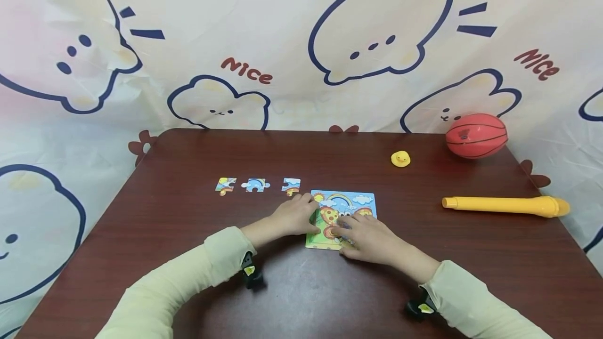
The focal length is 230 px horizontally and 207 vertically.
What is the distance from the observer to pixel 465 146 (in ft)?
1.74

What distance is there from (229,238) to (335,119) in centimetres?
45.3

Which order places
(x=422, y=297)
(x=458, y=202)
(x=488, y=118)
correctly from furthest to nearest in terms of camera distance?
(x=488, y=118) → (x=458, y=202) → (x=422, y=297)

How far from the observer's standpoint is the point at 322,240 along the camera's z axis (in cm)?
45.5

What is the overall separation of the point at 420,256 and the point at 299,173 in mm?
331

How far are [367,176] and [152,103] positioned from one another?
1.920 feet

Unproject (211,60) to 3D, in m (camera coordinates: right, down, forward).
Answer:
(-0.189, -0.242, 0.446)

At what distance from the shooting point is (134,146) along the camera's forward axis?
58.3 cm

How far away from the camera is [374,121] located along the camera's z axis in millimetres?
629

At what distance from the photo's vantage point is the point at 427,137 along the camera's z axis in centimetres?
63.8

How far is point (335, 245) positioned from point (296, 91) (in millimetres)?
408

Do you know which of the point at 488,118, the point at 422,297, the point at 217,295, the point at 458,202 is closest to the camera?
the point at 422,297

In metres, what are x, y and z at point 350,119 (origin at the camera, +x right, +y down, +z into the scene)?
(0.122, -0.158, 0.635)

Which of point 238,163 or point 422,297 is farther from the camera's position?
point 238,163

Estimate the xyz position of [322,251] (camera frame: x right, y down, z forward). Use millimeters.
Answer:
(31, 178, 443)

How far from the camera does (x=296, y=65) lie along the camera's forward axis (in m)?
0.47

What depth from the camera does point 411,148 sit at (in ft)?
2.02

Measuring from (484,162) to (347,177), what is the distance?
0.37 meters

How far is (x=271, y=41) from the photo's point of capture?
0.41 meters

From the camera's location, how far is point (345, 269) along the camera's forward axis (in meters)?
0.42

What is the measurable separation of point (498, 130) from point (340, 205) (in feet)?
1.33

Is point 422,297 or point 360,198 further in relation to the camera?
point 360,198

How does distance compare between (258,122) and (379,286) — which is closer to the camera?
(379,286)
